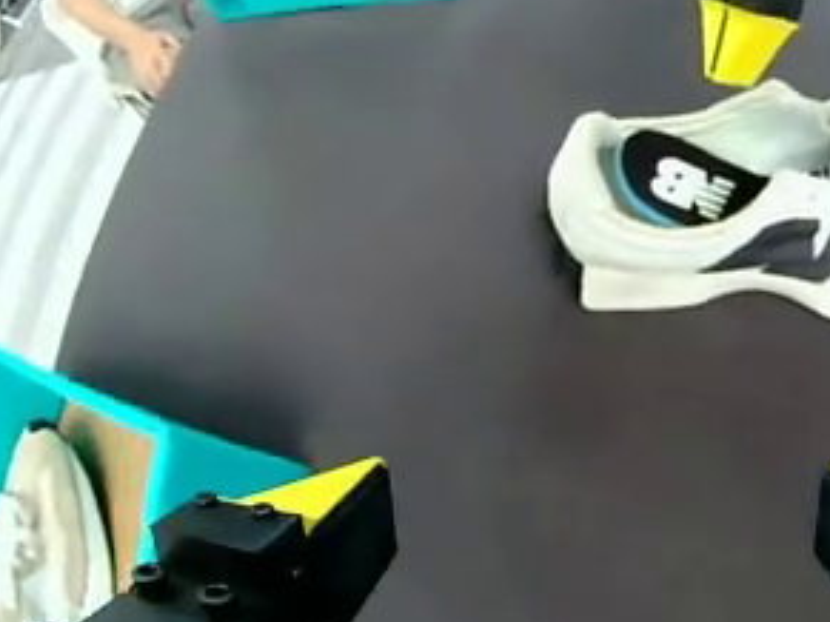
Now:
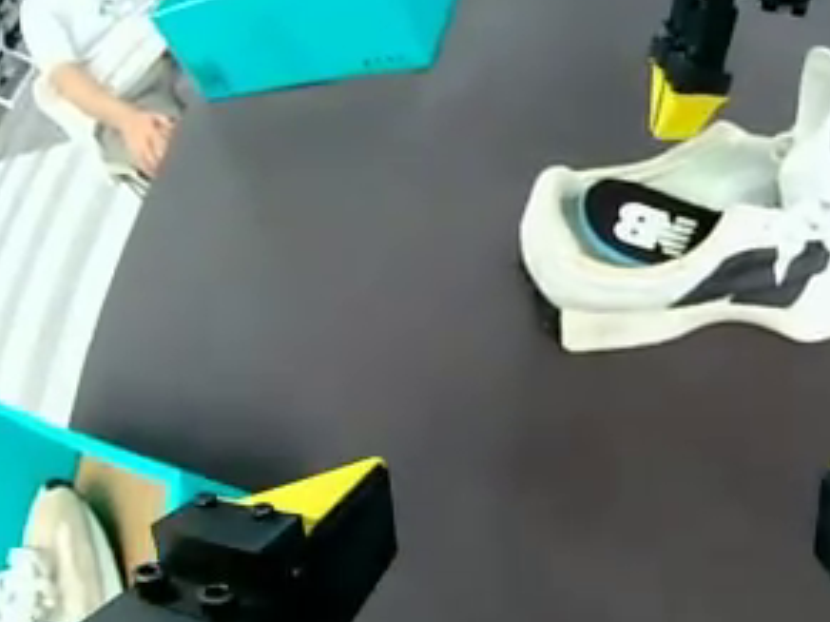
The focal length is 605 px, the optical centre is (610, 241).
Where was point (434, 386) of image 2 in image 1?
[443, 335]
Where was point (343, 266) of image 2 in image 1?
[353, 202]
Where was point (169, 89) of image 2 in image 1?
[181, 10]
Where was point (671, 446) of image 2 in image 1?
[689, 417]
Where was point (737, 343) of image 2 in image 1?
[763, 314]
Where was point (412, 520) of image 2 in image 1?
[411, 477]
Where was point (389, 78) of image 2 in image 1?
[412, 6]
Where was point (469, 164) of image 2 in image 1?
[492, 101]
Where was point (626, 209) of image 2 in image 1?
[663, 164]
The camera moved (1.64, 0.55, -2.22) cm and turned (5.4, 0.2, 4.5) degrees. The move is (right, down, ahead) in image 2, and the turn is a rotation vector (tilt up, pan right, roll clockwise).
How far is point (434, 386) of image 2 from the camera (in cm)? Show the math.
In image 1: (443, 335)
Lens distortion: too large to triangulate
Depth by eye ≈ 38.6 cm
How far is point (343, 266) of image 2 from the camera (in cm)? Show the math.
In image 1: (353, 202)
Lens distortion: too large to triangulate
Depth by eye ≈ 44.3 cm
